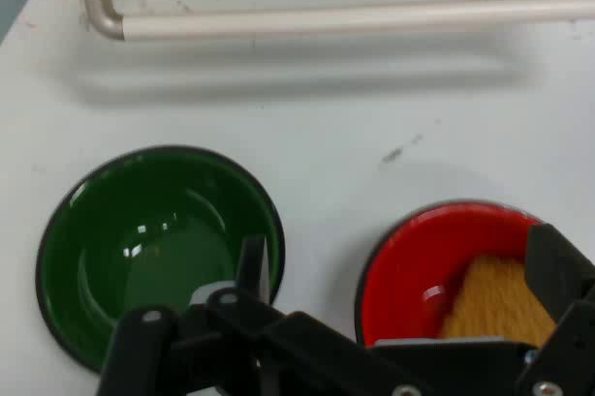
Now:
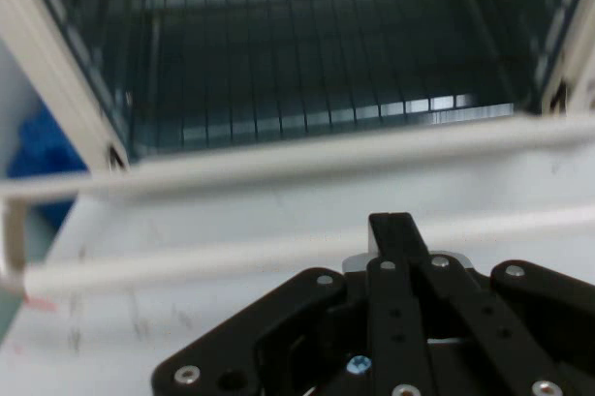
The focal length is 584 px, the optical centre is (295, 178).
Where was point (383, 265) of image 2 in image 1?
on the gripper
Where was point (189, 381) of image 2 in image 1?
on the gripper
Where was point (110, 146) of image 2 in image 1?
out of view
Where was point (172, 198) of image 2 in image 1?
out of view
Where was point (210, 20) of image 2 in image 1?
out of view
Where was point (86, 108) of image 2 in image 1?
out of view
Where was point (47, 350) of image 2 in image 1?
[65, 26]
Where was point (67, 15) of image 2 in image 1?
out of view
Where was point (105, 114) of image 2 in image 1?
out of view
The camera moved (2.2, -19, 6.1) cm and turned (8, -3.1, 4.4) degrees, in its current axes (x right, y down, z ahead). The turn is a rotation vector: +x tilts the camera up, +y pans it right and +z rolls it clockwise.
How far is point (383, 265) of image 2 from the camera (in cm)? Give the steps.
Same point in image 1: it moves with the camera, so can't triangulate
Estimated depth ~ 14.5 cm
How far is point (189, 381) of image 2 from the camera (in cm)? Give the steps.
Same point in image 1: it moves with the camera, so can't triangulate
Estimated depth ~ 10.7 cm
